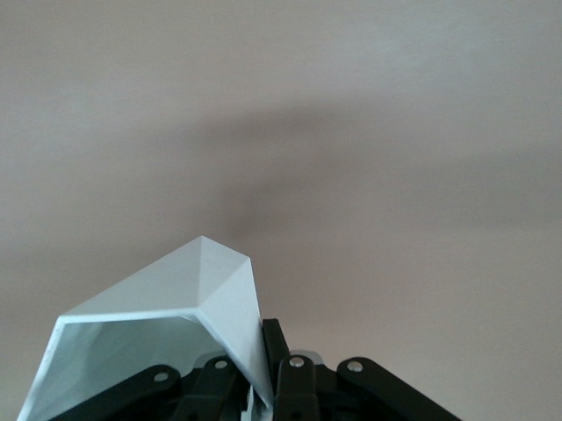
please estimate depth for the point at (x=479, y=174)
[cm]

33 cm.

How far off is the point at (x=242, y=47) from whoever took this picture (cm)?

33 cm.

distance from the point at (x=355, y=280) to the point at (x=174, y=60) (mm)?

314 mm.

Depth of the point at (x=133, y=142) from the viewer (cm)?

39 cm.

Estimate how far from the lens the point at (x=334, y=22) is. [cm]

31 cm.

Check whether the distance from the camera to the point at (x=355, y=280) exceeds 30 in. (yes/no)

No.

